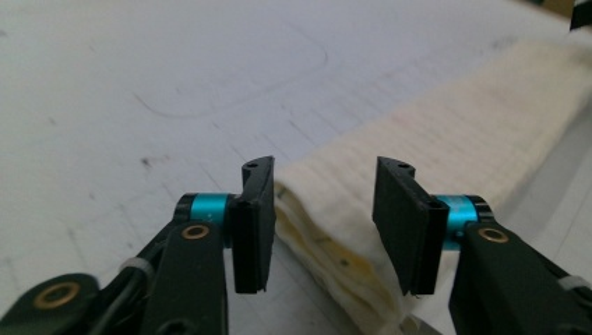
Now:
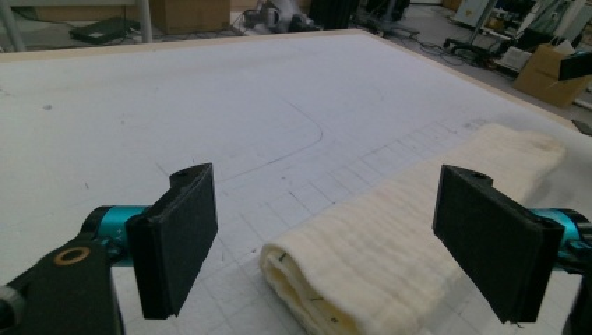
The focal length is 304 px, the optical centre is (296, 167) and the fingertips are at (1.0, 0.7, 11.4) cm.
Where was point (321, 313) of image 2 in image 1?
[329, 255]
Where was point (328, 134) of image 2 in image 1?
[335, 58]
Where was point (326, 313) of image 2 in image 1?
[334, 255]
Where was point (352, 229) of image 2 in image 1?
[364, 159]
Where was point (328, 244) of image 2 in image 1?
[336, 177]
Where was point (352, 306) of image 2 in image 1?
[368, 247]
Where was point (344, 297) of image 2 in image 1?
[357, 237]
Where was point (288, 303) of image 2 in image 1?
[289, 245]
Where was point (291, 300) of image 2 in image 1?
[292, 241]
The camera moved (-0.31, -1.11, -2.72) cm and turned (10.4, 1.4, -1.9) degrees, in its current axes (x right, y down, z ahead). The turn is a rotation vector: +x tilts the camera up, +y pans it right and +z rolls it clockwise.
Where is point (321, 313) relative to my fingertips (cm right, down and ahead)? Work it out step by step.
Match in image 1: (329, 255)
Lens distortion: small
Without the rotation = (329, 255) rotated by (-10.4, -1.4, 1.9) degrees = (320, 320)
Parallax in y = 320 - 313 = 7 px, too small to triangulate
Estimated depth ≈ 13.1 cm
Right of the camera = (x - centre x) * depth / focal length = (321 - 296) * 13.1 / 304 = 1.1 cm
Down from the camera = (y - centre y) * depth / focal length = (313 - 167) * 13.1 / 304 = 6.3 cm
Offset = (right, down, depth) - fingertips = (1.1, 6.3, 13.1) - (1.0, 0.7, 11.4) = (0.1, 5.6, 1.7) cm
Between the fingers? no
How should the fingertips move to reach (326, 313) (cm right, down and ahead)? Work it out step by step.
Match in image 1: (334, 255)
Lens distortion: small
Without the rotation = (334, 255) rotated by (-10.4, -1.4, 1.9) degrees = (325, 320)
Parallax in y = 320 - 313 = 7 px, too small to triangulate
Estimated depth ≈ 13.0 cm
Right of the camera = (x - centre x) * depth / focal length = (326 - 296) * 13.0 / 304 = 1.3 cm
Down from the camera = (y - centre y) * depth / focal length = (313 - 167) * 13.0 / 304 = 6.2 cm
Offset = (right, down, depth) - fingertips = (1.3, 6.2, 13.0) - (1.0, 0.7, 11.4) = (0.3, 5.5, 1.6) cm
Between the fingers? no
